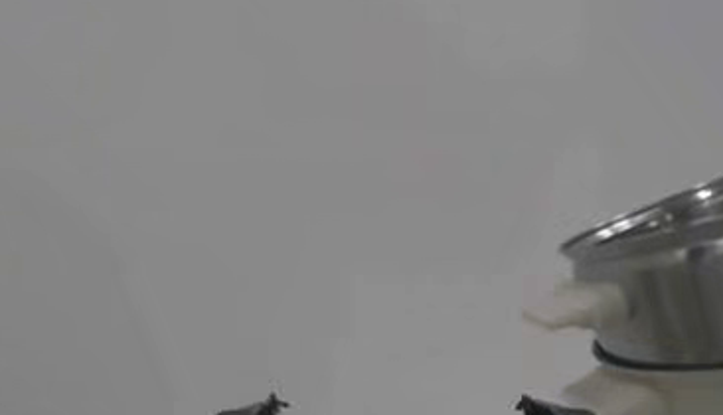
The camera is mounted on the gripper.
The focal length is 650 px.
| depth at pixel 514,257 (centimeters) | 72.3 |
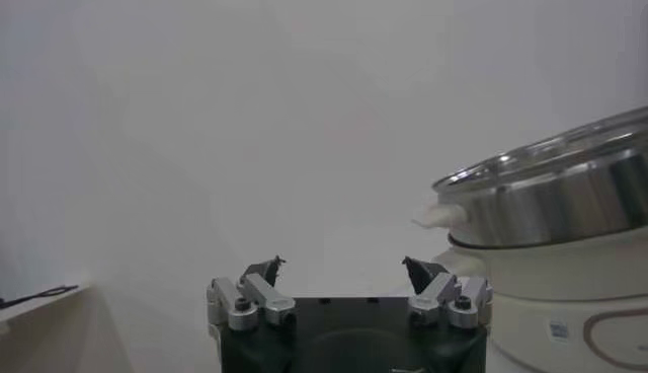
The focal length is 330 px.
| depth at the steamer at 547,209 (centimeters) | 27.2 |
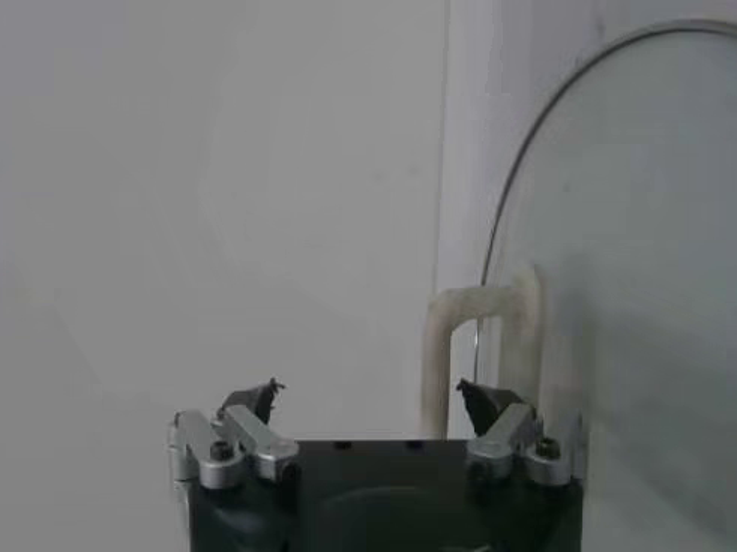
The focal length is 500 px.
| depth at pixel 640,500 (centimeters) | 18.7 |
